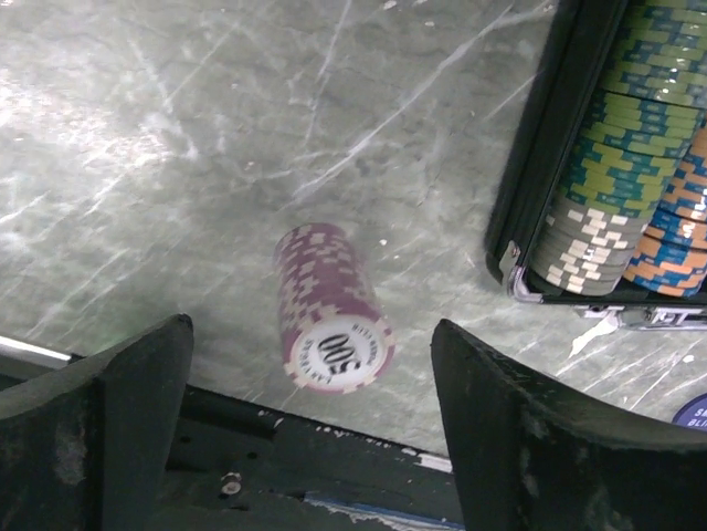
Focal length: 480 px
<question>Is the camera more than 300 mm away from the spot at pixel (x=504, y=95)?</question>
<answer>no</answer>
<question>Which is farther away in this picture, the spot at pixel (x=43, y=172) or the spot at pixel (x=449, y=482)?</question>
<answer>spot at pixel (x=449, y=482)</answer>
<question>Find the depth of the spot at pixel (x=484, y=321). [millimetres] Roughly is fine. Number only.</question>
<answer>266</answer>
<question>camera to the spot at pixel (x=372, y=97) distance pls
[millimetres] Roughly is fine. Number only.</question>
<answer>191</answer>
